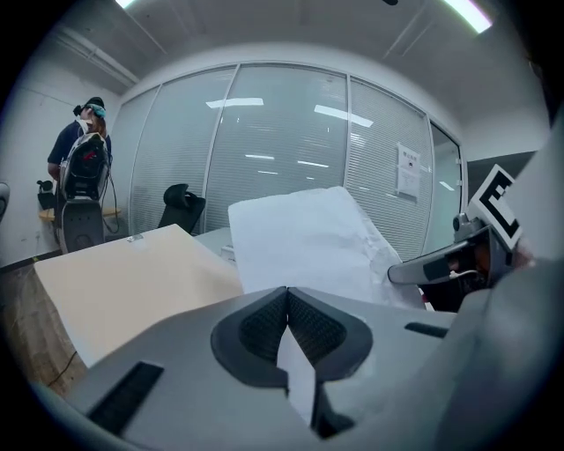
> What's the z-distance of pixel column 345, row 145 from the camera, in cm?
91 centimetres
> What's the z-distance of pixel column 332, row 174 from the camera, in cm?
94 centimetres
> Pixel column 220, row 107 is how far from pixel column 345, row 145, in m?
1.10 metres
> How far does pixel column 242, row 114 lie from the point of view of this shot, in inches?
35 inches
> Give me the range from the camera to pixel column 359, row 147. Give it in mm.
914 millimetres
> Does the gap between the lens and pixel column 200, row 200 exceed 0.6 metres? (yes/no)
yes
